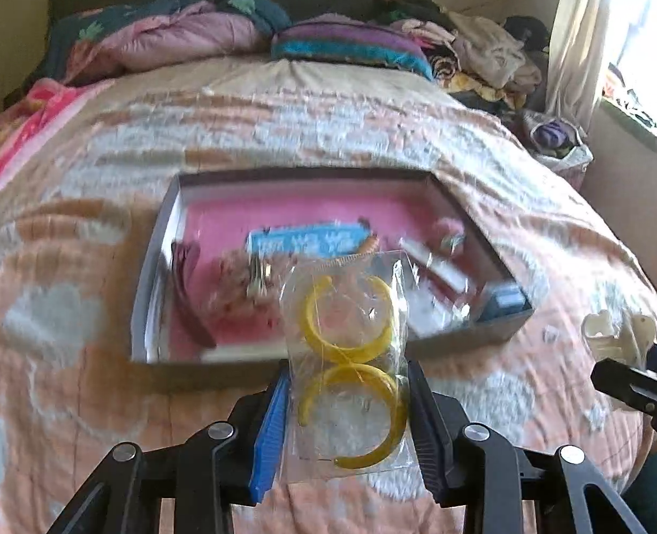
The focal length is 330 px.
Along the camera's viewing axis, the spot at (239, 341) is 22.5cm out.
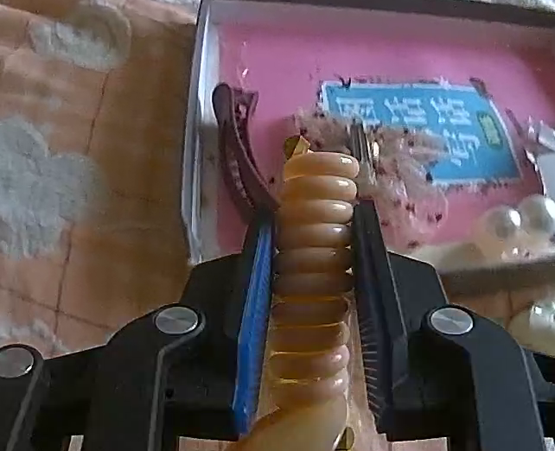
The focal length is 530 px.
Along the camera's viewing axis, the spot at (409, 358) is 7.9cm out.
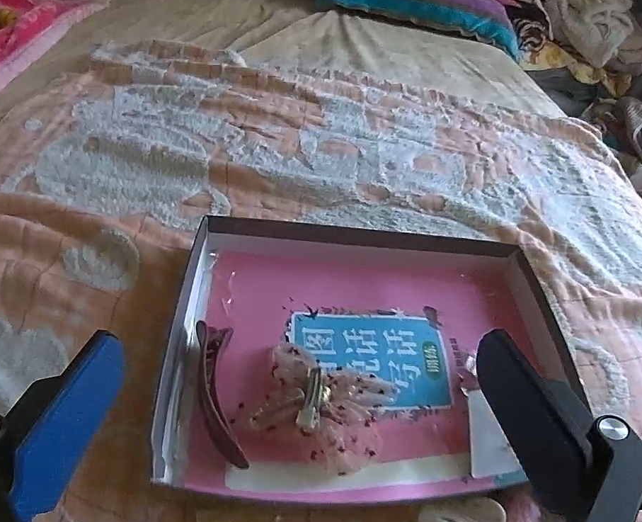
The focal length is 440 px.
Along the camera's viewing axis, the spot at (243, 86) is 60.4cm out.
